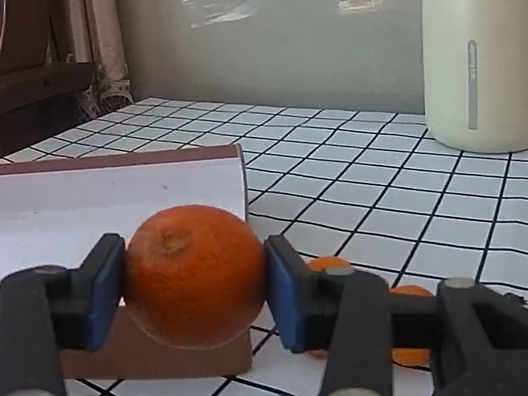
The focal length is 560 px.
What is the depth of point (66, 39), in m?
0.849
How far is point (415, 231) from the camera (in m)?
0.350
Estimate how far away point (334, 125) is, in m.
0.593
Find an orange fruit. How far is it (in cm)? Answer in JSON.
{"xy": [193, 277], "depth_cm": 11.8}
